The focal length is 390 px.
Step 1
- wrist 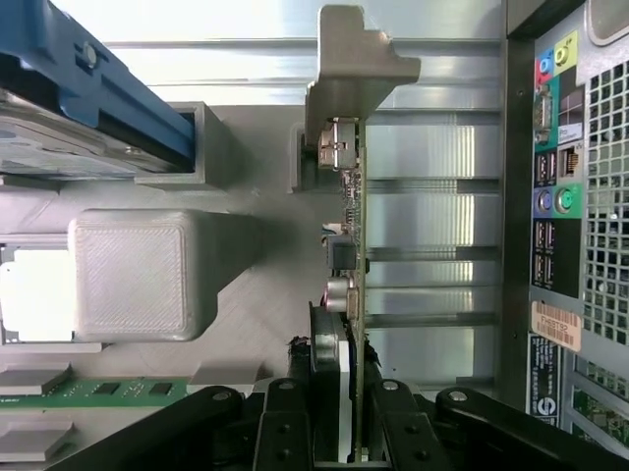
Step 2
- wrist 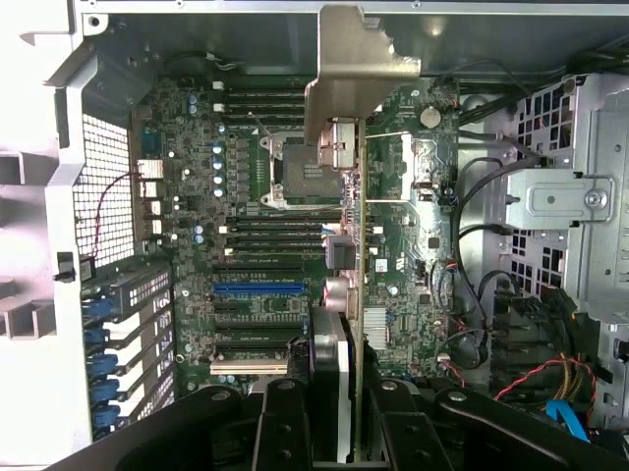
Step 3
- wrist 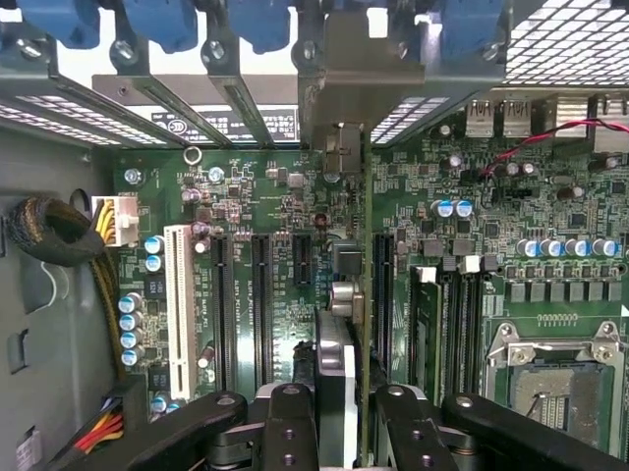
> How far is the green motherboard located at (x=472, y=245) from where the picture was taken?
19.9 centimetres
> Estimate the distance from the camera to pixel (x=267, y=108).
12.2 centimetres
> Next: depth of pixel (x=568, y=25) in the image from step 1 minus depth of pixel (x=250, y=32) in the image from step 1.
-3.9 centimetres
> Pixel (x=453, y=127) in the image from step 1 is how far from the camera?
22.4 centimetres
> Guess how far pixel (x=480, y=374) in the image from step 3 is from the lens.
20.6 centimetres
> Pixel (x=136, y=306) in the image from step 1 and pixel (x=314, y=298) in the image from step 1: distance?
15.1 centimetres
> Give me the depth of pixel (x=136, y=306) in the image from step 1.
8.0 centimetres
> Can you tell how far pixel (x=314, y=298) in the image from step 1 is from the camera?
22.5 centimetres
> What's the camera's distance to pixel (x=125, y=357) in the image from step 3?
19.2 centimetres
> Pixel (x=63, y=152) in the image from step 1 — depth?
13.1 centimetres
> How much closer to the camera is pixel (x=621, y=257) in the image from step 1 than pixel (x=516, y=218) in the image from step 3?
4.8 centimetres
